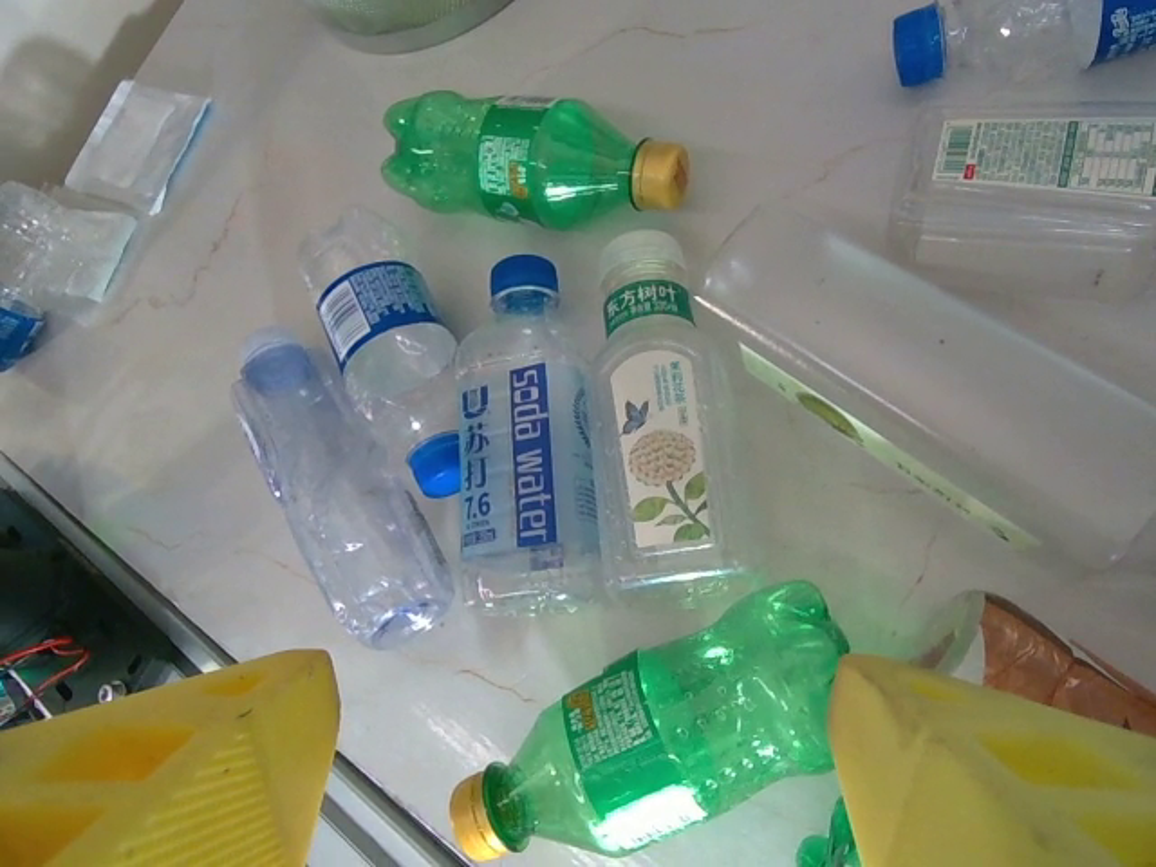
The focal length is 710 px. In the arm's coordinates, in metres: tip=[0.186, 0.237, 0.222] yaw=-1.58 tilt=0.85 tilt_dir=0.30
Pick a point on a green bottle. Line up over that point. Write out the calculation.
Green bottle: at (712, 714)
Where the gripper would land: (735, 681)
Gap right in the image ≈ -0.008 m
Gap up in the image ≈ -0.010 m
Image right, in the arm's axes = (cos(yaw), sin(yaw)) = (cos(-1.58), sin(-1.58)) = (-0.009, -1.000)
Image up, in the arm's axes = (-sin(yaw), cos(yaw)) = (1.000, -0.009)
Move = gap right · image right + gap up · image up = -0.008 · (-0.009, -1.000) + (-0.010) · (1.000, -0.009) = (-0.010, 0.008) m
New position = tip + move = (0.186, 0.237) + (-0.010, 0.008) = (0.176, 0.245) m
Length of the move = √((-0.010)² + 0.008²) = 0.013 m
Lined up before moving (within 0.02 m)? 0.013 < 0.02, so yes
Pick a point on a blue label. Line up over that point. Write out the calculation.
Blue label: at (383, 297)
Where the gripper would land: (735, 681)
Gap right in the image ≈ -0.152 m
Gap up in the image ≈ 0.170 m
Image right, in the arm's axes = (cos(yaw), sin(yaw)) = (cos(-1.58), sin(-1.58)) = (-0.009, -1.000)
Image up, in the arm's axes = (-sin(yaw), cos(yaw)) = (1.000, -0.009)
Move = gap right · image right + gap up · image up = -0.152 · (-0.009, -1.000) + 0.170 · (1.000, -0.009) = (0.171, 0.150) m
New position = tip + move = (0.186, 0.237) + (0.171, 0.150) = (0.357, 0.387) m
Length of the move = √(0.171² + 0.150²) = 0.227 m
Lined up before moving (within 0.02 m)? 0.227 ≥ 0.02, so no
